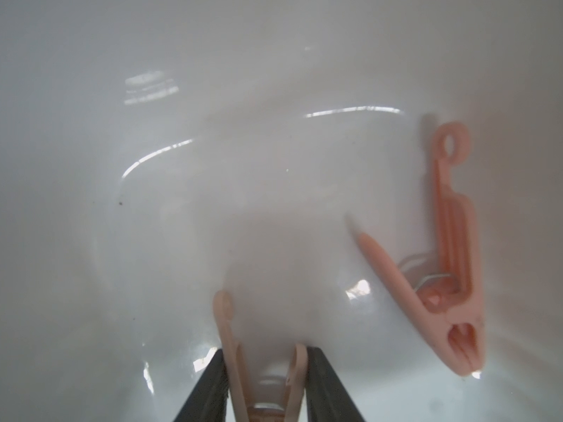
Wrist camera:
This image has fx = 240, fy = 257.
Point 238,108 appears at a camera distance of eight centimetres.
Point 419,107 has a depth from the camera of eight centimetres.
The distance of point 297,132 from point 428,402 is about eleven centimetres.
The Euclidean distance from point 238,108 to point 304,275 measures six centimetres.
